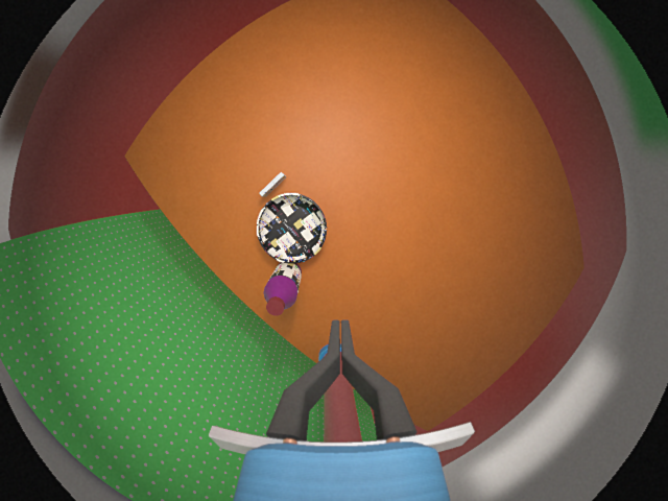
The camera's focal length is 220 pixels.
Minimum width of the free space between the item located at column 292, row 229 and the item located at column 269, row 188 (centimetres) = 1.7
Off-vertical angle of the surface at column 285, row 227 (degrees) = 90
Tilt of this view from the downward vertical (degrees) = 14
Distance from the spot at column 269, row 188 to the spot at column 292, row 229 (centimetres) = 10.6
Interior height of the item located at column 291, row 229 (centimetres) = 3.1
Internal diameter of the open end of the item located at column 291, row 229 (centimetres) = 14.4
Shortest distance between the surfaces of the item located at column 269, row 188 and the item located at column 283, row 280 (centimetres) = 15.5
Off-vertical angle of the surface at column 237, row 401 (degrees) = 0
